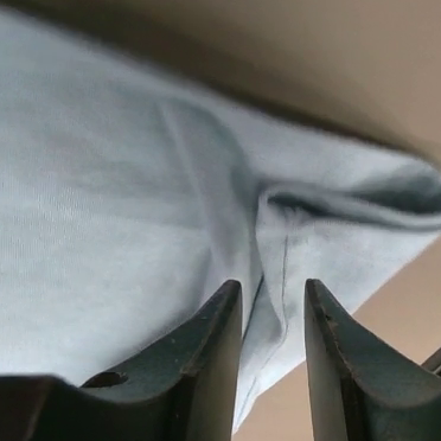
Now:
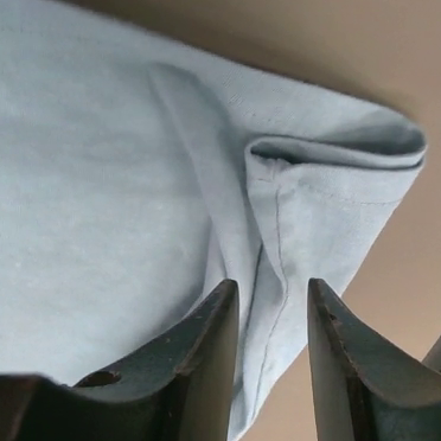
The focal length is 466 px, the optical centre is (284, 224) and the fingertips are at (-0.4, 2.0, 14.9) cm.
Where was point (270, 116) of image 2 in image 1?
[293, 164]
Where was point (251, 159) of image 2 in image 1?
[266, 206]
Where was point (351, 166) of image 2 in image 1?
[375, 224]
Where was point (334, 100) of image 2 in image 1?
[365, 151]
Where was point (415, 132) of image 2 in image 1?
out of view
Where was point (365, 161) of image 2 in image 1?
[391, 220]
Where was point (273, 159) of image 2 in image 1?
[291, 209]
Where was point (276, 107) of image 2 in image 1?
[301, 155]
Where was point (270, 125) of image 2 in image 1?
[292, 172]
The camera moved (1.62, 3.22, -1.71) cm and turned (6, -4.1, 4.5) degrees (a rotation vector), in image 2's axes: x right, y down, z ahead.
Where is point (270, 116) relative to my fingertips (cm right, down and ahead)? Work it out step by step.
In image 1: (293, 164)
Lens distortion: small
Corrected for the turn = (293, 164) rotated by (-6, 4.1, -4.5) degrees = (323, 211)
Parallax in y = 211 − 116 = 95 px
Pixels from centre = 211 − 224 = -13 px
Depth = (focal length × move down − pixels from centre × move ahead) ÷ parallax = (466 × 3.22 − (-13) × (-1.71)) ÷ 95 = (1500.52 − 22.23) ÷ 95 = 1478.29 ÷ 95 = 15.6 cm
Right of the camera = (x − centre x) × depth ÷ focal length = (270 − 284) × 15.6 ÷ 466 = -0.5 cm
Down from the camera = (y − centre y) × depth ÷ focal length = (116 − 224) × 15.6 ÷ 466 = -3.6 cm
From the fingertips = (right, down, depth) − fingertips = (-0.5, -3.6, 15.6) − (-0.4, 2.0, 14.9) = (-0.1, -5.6, 0.7) cm
Between the fingers? no
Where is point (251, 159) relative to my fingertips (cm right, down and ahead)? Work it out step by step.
In image 1: (266, 206)
Lens distortion: small
Corrected for the turn = (266, 206) rotated by (-6, 4.1, -4.5) degrees = (300, 255)
Parallax in y = 255 − 159 = 96 px
Pixels from centre = 255 − 224 = 31 px
Depth = (focal length × move down − pixels from centre × move ahead) ÷ parallax = (466 × 3.22 − 31 × (-1.71)) ÷ 96 = (1500.52 − (-53.01)) ÷ 96 = 1553.53 ÷ 96 = 16.2 cm
Right of the camera = (x − centre x) × depth ÷ focal length = (251 − 284) × 16.2 ÷ 466 = -1.1 cm
Down from the camera = (y − centre y) × depth ÷ focal length = (159 − 224) × 16.2 ÷ 466 = -2.3 cm
From the fingertips = (right, down, depth) − fingertips = (-1.1, -2.3, 16.2) − (-0.4, 2.0, 14.9) = (-0.7, -4.3, 1.3) cm
Between the fingers? no
